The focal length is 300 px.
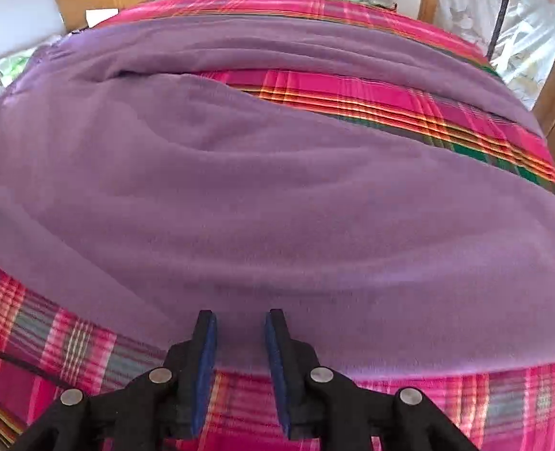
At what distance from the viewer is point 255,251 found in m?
0.129

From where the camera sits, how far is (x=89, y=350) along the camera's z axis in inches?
4.07

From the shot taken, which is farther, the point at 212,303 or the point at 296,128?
the point at 296,128

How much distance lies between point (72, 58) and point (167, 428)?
394 mm

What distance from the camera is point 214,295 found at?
0.118 metres

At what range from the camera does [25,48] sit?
2.994ft

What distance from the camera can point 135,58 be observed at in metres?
0.214

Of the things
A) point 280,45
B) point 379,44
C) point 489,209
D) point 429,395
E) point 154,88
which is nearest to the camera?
point 429,395

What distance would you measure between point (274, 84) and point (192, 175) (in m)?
0.119

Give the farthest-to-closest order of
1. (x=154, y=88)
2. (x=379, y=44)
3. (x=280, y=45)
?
(x=379, y=44)
(x=280, y=45)
(x=154, y=88)

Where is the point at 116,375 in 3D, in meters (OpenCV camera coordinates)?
(-0.066, 0.063, 0.099)

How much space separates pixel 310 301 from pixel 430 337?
5.6 centimetres

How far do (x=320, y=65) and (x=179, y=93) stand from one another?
0.120m

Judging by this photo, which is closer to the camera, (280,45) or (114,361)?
(114,361)

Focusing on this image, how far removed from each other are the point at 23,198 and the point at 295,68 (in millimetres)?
235

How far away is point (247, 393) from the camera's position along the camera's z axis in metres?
0.100

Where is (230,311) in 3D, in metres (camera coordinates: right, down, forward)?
(-0.019, 0.035, 0.115)

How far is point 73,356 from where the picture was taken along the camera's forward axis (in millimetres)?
101

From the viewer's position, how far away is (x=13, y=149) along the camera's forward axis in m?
0.170

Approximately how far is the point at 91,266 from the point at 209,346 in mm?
78

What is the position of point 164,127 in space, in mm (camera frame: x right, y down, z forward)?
(-72, -65, 175)

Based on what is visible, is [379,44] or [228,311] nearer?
[228,311]

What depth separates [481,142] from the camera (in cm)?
19.7
